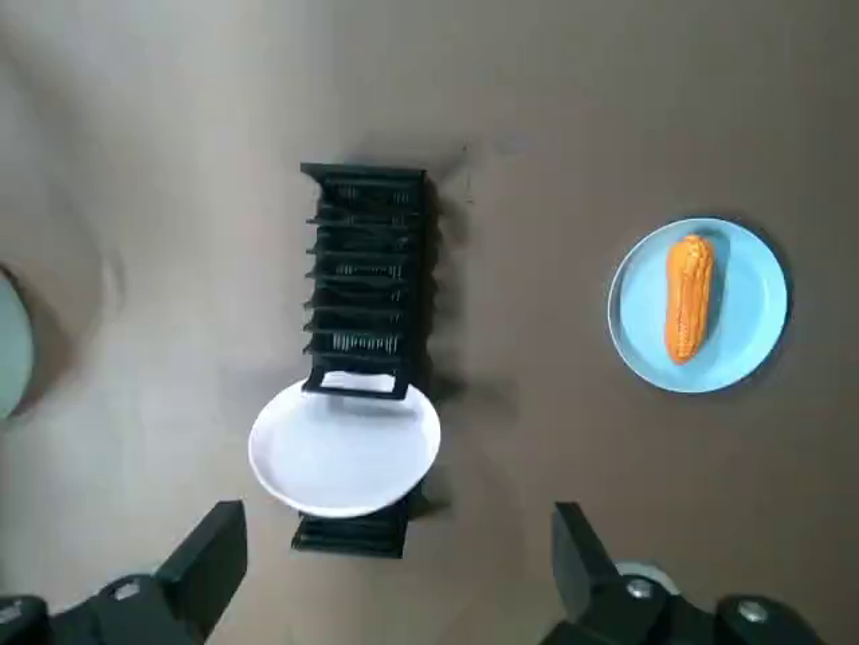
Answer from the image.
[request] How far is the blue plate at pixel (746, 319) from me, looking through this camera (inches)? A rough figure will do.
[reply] ~22 inches
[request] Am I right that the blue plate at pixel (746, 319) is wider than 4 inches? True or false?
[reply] true
